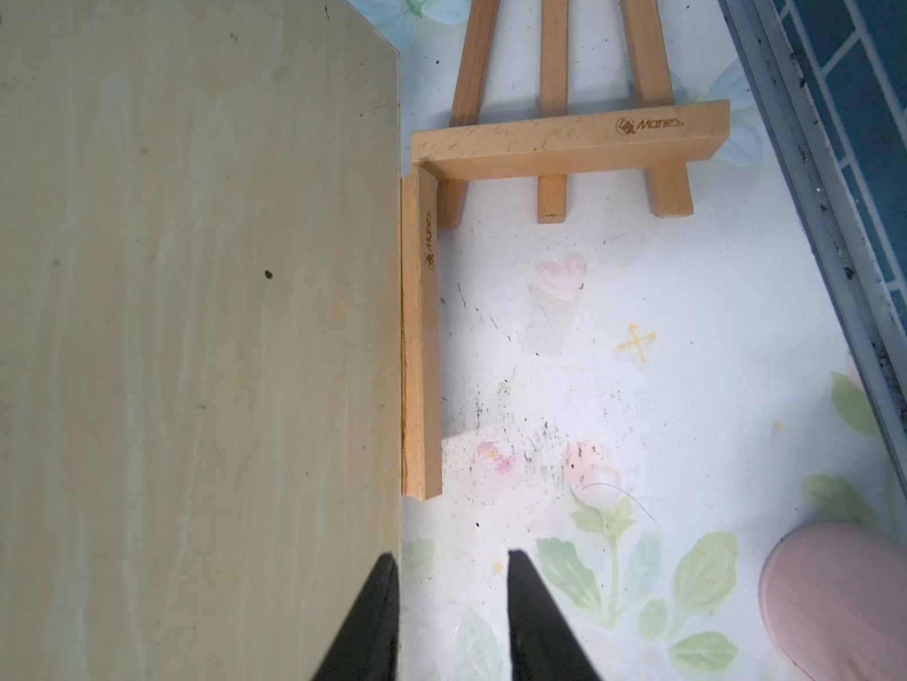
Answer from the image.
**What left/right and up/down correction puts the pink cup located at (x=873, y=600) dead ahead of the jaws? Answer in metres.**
right 0.203 m, down 0.094 m

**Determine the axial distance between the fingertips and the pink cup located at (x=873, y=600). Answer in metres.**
approx. 0.052 m

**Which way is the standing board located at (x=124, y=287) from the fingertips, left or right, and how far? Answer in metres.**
left 0.111 m

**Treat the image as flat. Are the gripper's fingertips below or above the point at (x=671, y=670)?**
above

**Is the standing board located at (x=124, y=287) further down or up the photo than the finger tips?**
up

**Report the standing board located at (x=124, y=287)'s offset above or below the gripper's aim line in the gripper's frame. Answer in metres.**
up 0.044 m

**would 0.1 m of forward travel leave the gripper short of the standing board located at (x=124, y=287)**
no

